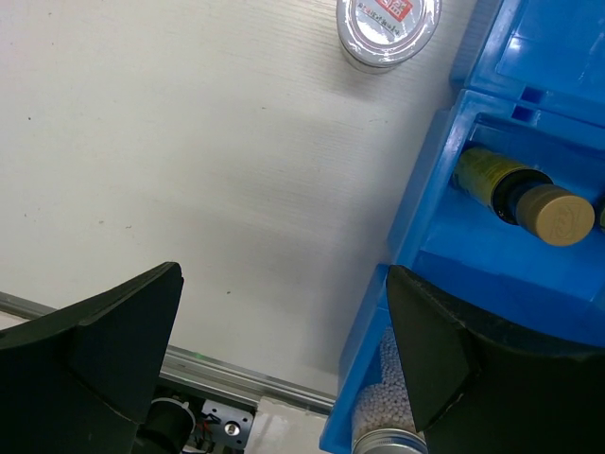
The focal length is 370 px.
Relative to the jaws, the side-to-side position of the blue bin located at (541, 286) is 24.2 centimeters right.
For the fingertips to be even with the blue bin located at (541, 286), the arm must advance 10.4 centimeters.
